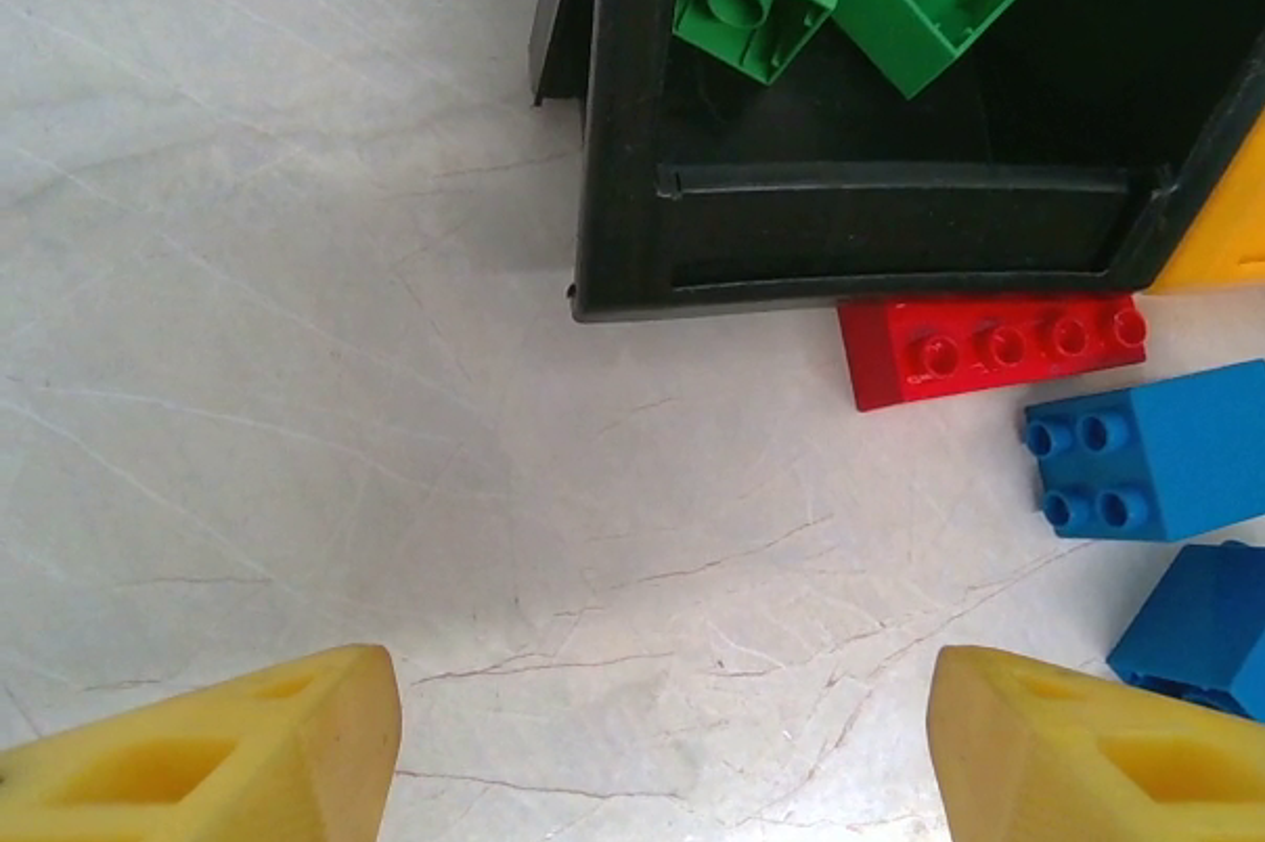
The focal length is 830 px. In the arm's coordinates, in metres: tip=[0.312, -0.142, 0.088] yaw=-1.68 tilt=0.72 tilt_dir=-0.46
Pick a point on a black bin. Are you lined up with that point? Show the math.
Black bin: at (880, 277)
Going straight down, the gripper lands at: (559, 637)
Offset right in the image ≈ 0.051 m
Offset up in the image ≈ 0.064 m
Image right, in the arm's axes = (cos(yaw), sin(yaw)) = (cos(-1.68), sin(-1.68)) = (-0.109, -0.994)
Image up, in the arm's axes = (-sin(yaw), cos(yaw)) = (0.994, -0.109)
Move = offset right × image right + offset up × image up = 0.051 × (-0.109, -0.994) + 0.064 × (0.994, -0.109) = (0.058, -0.058) m
Goal = tip + move = (0.312, -0.142) + (0.058, -0.058) = (0.370, -0.200) m
Length of the move = √(0.058² + (-0.058)²) = 0.082 m
Lined up (within 0.02 m)? 0.082 ≥ 0.02, so no
